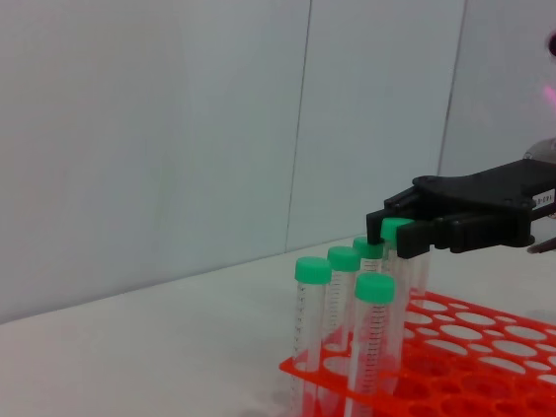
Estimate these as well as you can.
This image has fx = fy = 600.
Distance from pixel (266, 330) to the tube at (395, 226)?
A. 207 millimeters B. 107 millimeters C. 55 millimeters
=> A.
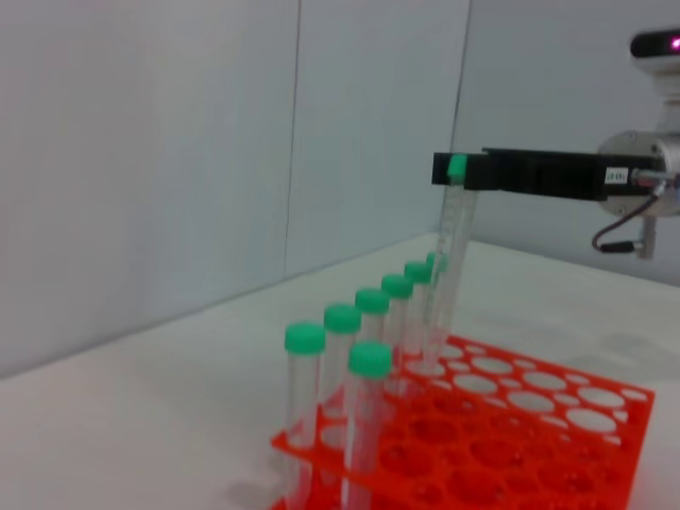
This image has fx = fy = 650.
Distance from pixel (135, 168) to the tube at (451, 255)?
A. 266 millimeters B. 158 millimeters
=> A.
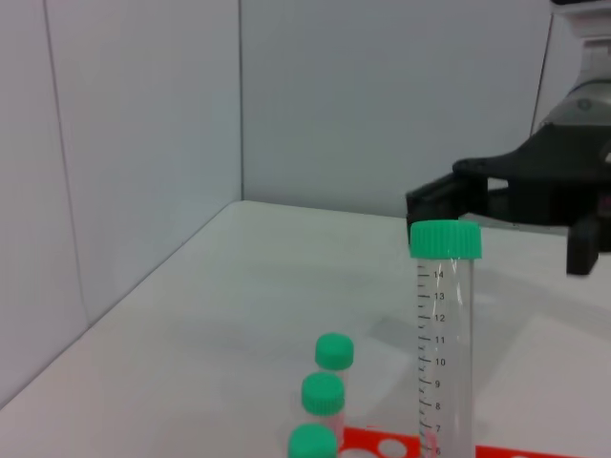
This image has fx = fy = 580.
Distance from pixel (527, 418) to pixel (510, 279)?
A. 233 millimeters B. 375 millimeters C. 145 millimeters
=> A.
